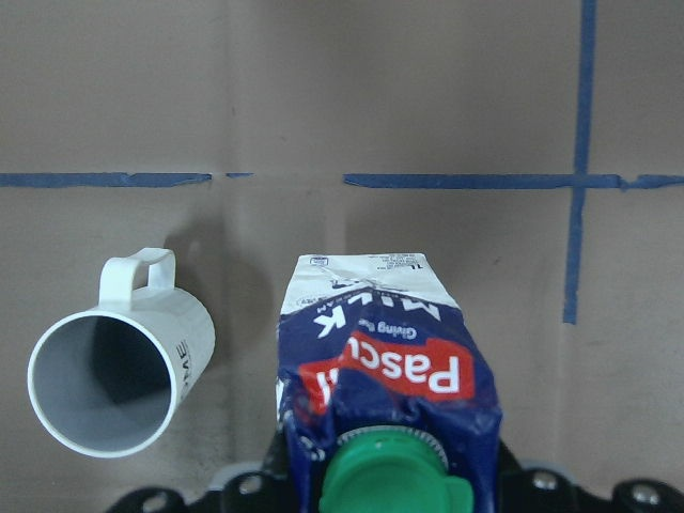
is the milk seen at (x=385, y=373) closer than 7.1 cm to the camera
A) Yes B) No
B

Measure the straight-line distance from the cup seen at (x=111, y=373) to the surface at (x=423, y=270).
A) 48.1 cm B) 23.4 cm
B

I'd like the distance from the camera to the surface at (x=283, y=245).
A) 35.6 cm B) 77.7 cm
A

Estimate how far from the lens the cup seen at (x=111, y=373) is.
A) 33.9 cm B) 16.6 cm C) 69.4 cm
A

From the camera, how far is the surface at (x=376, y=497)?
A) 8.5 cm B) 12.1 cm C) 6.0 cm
B

